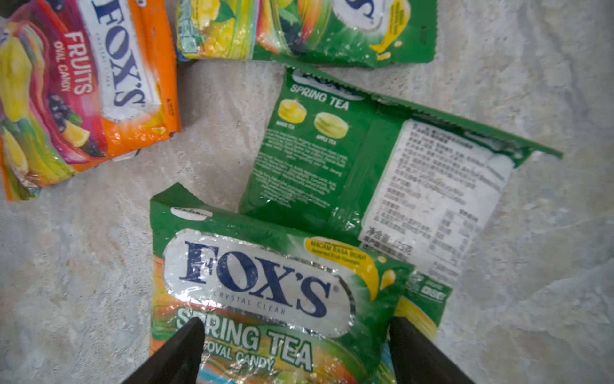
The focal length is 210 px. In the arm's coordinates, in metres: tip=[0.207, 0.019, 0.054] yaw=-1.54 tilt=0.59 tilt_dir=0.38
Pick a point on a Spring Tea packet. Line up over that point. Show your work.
Spring Tea packet: at (266, 292)
Spot straight below the gripper: (293, 329)
Offset right in the image ≈ -0.011 m
Offset up in the image ≈ 0.015 m
Image right, in the arm's axes = (cos(yaw), sin(yaw)) = (cos(-1.54), sin(-1.54)) = (0.031, -1.000)
Image up, in the arm's axes = (-sin(yaw), cos(yaw)) = (1.000, 0.031)
Move = offset right × image right + offset up × image up = -0.011 × (0.031, -1.000) + 0.015 × (1.000, 0.031) = (0.015, 0.011) m
Goal = tip + move = (0.207, 0.019) + (0.015, 0.011) = (0.222, 0.030) m
Length of the move = √(0.015² + 0.011²) = 0.019 m
Lined up before moving (within 0.02 m)? 0.019 < 0.02, so yes
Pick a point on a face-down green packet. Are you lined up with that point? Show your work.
Face-down green packet: at (365, 159)
Spot straight below the gripper: (293, 329)
Offset right in the image ≈ 0.033 m
Offset up in the image ≈ 0.072 m
Image right, in the arm's axes = (cos(yaw), sin(yaw)) = (cos(-1.54), sin(-1.54)) = (0.031, -1.000)
Image up, in the arm's axes = (-sin(yaw), cos(yaw)) = (1.000, 0.031)
Move = offset right × image right + offset up × image up = 0.033 × (0.031, -1.000) + 0.072 × (1.000, 0.031) = (0.073, -0.031) m
Goal = tip + move = (0.207, 0.019) + (0.073, -0.031) = (0.280, -0.012) m
Length of the move = √(0.073² + (-0.031)²) = 0.079 m
Lined up (within 0.02 m)? 0.079 ≥ 0.02, so no
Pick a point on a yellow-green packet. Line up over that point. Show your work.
Yellow-green packet: at (299, 29)
Spot straight below the gripper: (293, 329)
Offset right in the image ≈ 0.000 m
Offset up in the image ≈ 0.148 m
Image right, in the arm's axes = (cos(yaw), sin(yaw)) = (cos(-1.54), sin(-1.54)) = (0.031, -1.000)
Image up, in the arm's axes = (-sin(yaw), cos(yaw)) = (1.000, 0.031)
Move = offset right × image right + offset up × image up = 0.000 × (0.031, -1.000) + 0.148 × (1.000, 0.031) = (0.148, 0.005) m
Goal = tip + move = (0.207, 0.019) + (0.148, 0.005) = (0.355, 0.024) m
Length of the move = √(0.148² + 0.005²) = 0.148 m
Lined up before moving (within 0.02 m)? 0.148 ≥ 0.02, so no
